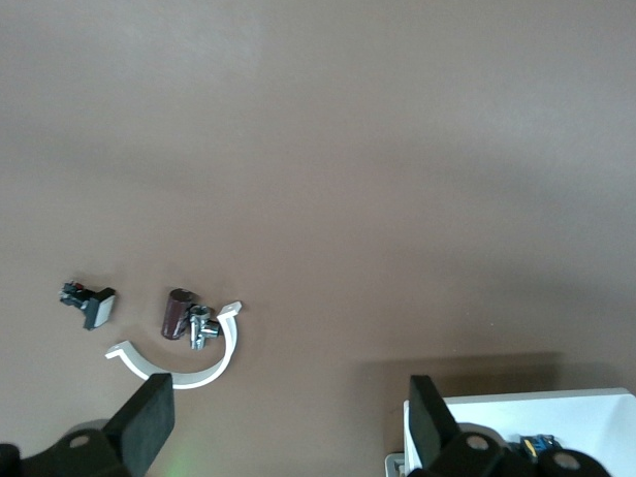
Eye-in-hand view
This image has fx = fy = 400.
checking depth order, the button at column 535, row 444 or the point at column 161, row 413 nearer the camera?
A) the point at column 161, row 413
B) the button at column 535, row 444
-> A)
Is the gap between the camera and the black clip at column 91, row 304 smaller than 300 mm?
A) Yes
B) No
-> B)
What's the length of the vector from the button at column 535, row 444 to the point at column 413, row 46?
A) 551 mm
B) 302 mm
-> A)
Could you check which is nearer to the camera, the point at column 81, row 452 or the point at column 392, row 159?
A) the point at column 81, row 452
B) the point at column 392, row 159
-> A)
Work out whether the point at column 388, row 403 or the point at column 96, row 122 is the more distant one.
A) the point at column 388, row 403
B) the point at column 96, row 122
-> A)
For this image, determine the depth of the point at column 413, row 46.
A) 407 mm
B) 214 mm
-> A)
